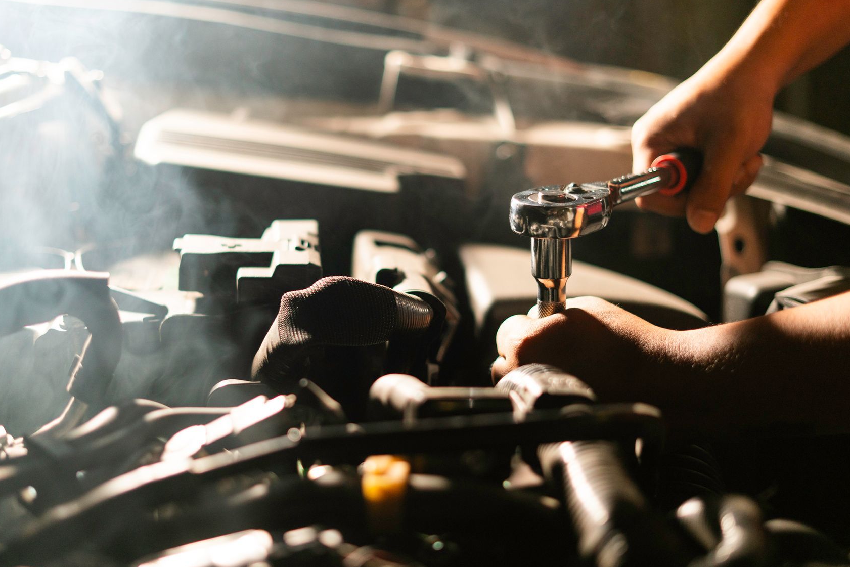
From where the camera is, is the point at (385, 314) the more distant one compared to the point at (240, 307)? No
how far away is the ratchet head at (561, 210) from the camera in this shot 48.9 centimeters or so.
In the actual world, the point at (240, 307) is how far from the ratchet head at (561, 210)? It comes to 20.4 centimeters.
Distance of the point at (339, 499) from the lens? I'd say 37.1 centimeters.
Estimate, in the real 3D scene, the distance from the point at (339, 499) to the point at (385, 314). Looks like 13.0 centimeters.
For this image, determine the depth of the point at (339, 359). Depth: 52.6 centimeters.
